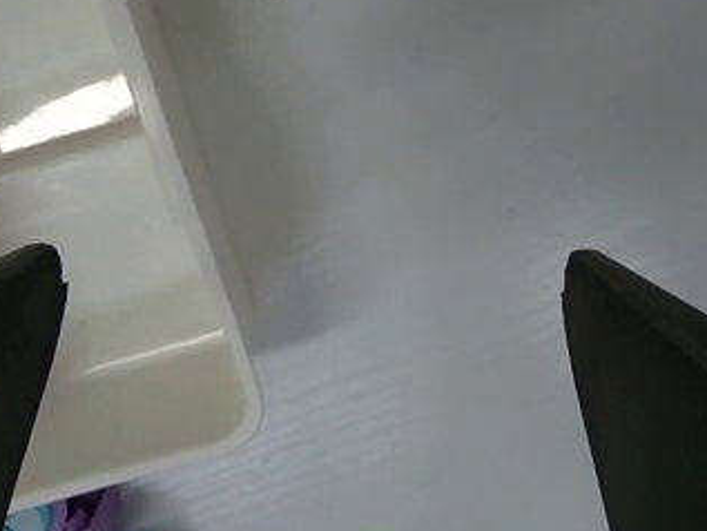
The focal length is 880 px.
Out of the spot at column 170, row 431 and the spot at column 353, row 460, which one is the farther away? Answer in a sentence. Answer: My answer is the spot at column 353, row 460.
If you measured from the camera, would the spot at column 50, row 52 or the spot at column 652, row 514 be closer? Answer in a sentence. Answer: I'd say the spot at column 652, row 514.
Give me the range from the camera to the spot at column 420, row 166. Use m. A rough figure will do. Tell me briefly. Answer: 0.29m.
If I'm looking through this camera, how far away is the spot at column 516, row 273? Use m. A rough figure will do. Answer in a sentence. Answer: It's roughly 0.30m from the lens.
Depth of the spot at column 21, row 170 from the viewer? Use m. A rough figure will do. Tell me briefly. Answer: 0.26m from the camera.
